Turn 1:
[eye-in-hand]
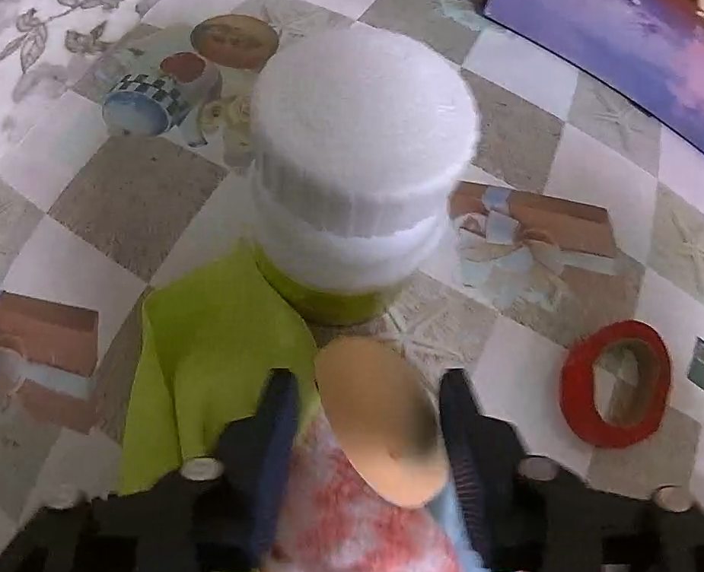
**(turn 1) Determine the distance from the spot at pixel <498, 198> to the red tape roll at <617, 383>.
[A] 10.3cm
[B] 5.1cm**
[A]

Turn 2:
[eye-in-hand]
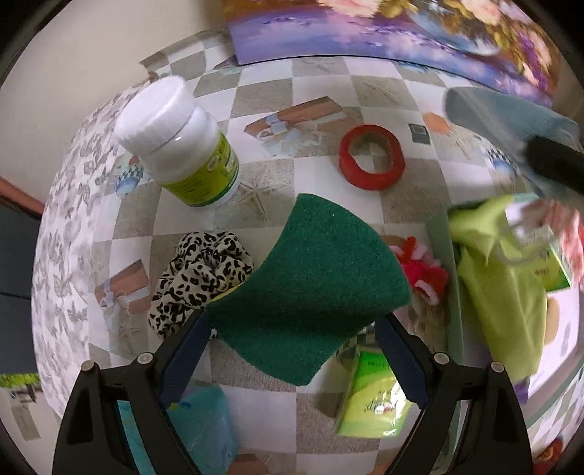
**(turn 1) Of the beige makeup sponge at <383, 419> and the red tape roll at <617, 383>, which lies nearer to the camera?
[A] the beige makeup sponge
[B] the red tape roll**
[A]

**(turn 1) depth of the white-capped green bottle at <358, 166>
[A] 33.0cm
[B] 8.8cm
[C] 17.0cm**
[B]

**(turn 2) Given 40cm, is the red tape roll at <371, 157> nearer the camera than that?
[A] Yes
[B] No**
[A]

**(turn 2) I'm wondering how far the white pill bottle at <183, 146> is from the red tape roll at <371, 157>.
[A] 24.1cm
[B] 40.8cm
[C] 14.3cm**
[C]

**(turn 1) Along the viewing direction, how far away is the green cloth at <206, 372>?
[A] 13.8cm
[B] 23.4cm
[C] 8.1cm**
[A]

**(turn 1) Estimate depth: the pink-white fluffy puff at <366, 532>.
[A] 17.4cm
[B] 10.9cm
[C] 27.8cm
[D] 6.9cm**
[B]

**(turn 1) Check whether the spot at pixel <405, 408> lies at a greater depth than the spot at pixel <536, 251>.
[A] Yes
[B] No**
[B]

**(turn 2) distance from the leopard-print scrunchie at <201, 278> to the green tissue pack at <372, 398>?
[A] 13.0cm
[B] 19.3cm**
[A]

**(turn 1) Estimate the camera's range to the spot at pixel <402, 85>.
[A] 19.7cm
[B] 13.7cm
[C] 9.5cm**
[C]

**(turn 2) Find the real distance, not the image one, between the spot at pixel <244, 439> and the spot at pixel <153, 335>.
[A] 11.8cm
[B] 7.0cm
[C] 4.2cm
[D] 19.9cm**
[A]

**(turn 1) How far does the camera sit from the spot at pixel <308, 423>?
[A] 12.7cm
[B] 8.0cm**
[A]

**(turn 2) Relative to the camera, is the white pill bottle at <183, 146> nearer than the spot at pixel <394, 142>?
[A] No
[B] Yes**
[B]

